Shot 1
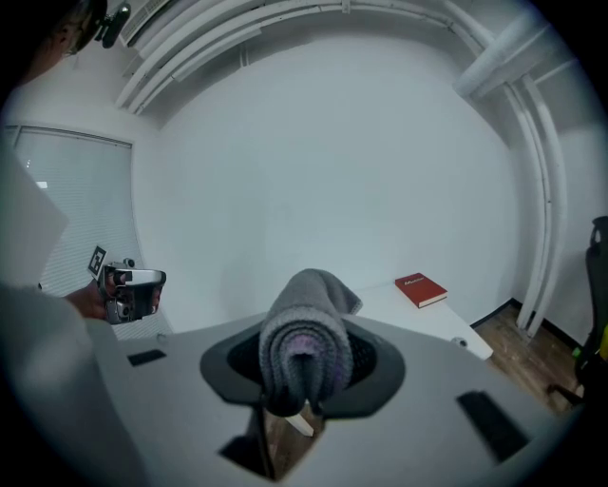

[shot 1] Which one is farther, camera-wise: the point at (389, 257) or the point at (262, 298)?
The point at (262, 298) sits farther back.
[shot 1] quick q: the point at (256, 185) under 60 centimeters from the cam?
No
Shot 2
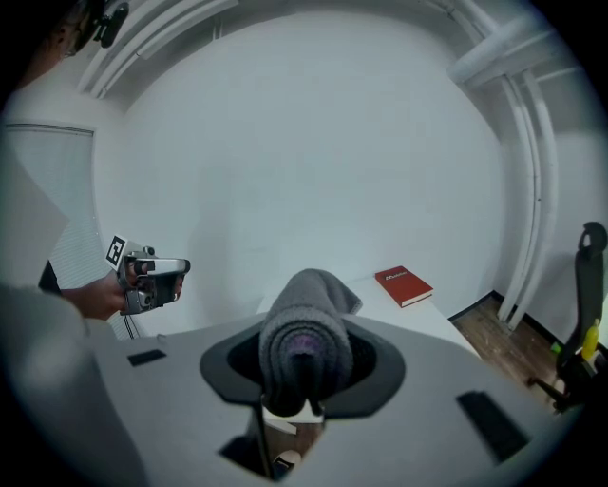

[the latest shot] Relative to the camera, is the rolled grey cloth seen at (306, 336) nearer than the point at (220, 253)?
Yes
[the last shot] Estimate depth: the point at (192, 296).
I'd estimate 85.1 centimeters.
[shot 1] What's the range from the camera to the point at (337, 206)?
Around 76.4 centimeters.
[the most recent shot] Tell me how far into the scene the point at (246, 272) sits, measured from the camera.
Its depth is about 77.3 centimeters.
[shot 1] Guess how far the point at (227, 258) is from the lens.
It's roughly 93.3 centimeters from the lens.
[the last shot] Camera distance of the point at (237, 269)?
77.1 centimeters from the camera.
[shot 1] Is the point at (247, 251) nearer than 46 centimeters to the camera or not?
No
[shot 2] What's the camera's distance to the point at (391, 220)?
Close to 66.4 centimeters.
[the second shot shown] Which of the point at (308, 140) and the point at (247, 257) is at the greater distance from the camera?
The point at (247, 257) is further.
